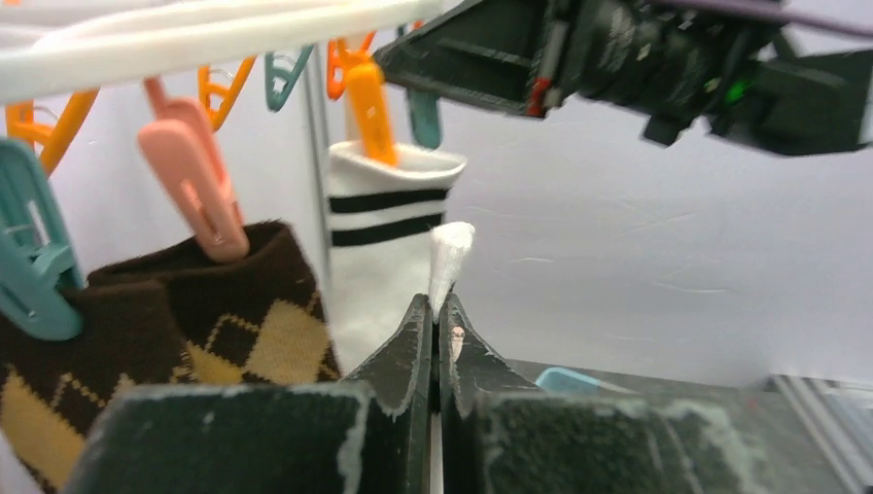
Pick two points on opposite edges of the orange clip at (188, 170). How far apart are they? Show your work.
True size ≈ 2.1 cm
Opposite edges: (161, 180), (223, 158)
Size in pixels = √((223 − 161)² + (180 − 158)²) = 66 px
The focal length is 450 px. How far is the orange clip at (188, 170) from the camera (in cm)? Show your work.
Distance = focal length × true size / size in pixels = 450 × 2.1 / 66 = 14.3 cm
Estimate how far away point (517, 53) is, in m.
0.23
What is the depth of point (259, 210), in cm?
63.5
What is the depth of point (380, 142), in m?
0.22
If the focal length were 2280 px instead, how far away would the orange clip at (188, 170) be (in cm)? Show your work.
Distance = focal length × true size / size in pixels = 2280 × 2.1 / 66 = 72.5 cm
